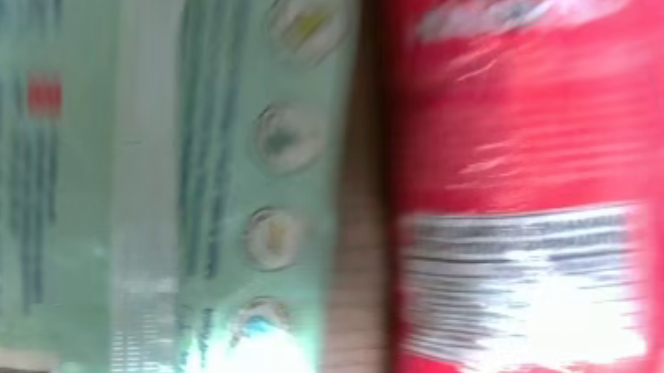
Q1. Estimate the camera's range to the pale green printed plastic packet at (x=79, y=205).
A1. 99 millimeters

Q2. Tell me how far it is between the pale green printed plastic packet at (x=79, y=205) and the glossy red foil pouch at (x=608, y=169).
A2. 95 millimeters

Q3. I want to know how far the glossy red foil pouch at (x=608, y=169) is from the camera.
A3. 113 millimeters

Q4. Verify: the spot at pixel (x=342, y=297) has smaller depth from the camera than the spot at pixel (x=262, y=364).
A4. no

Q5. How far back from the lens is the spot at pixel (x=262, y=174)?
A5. 108 millimeters

